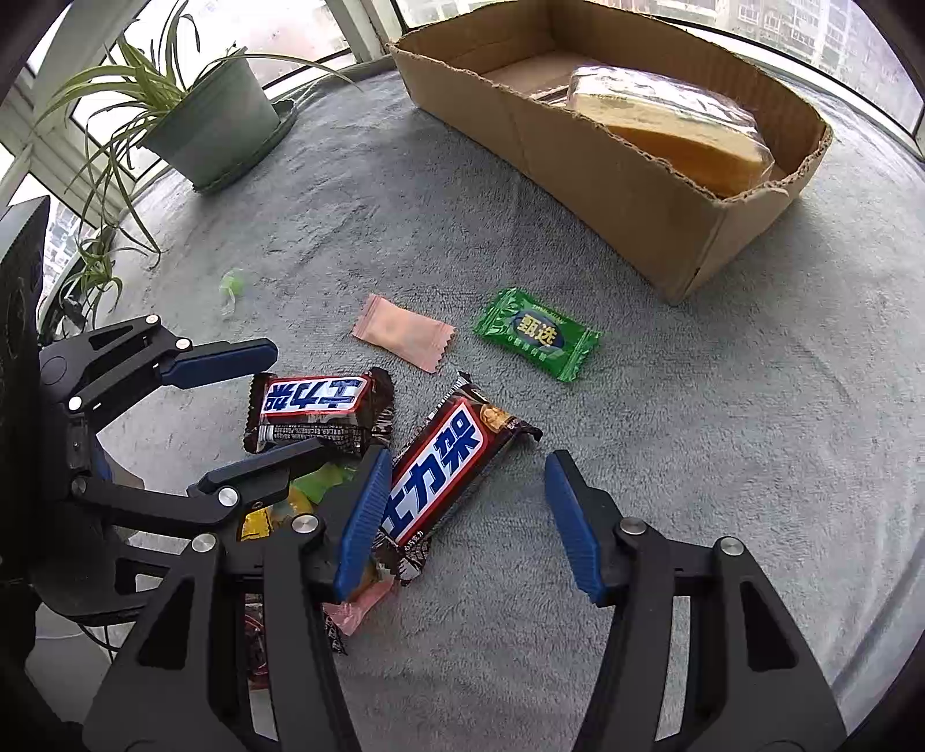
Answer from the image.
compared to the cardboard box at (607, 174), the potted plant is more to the left in this shot.
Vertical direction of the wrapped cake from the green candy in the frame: up
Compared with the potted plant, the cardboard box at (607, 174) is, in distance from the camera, closer.
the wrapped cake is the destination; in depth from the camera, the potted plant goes closer
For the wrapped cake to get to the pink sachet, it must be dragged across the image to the left.
